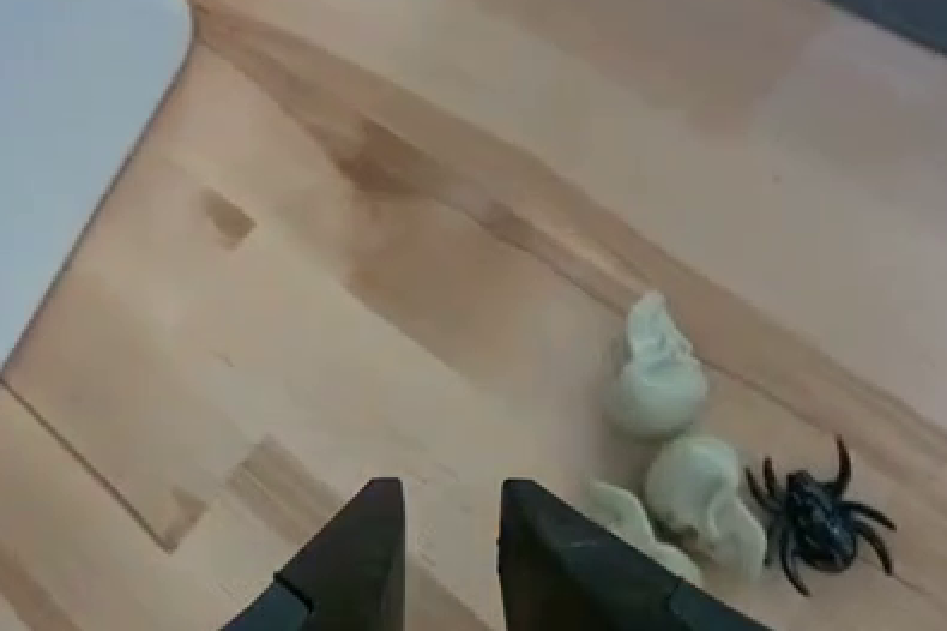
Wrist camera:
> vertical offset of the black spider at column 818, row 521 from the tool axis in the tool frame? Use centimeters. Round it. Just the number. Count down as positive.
3
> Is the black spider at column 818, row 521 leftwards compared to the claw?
nope
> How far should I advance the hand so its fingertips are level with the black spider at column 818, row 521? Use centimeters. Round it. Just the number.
6
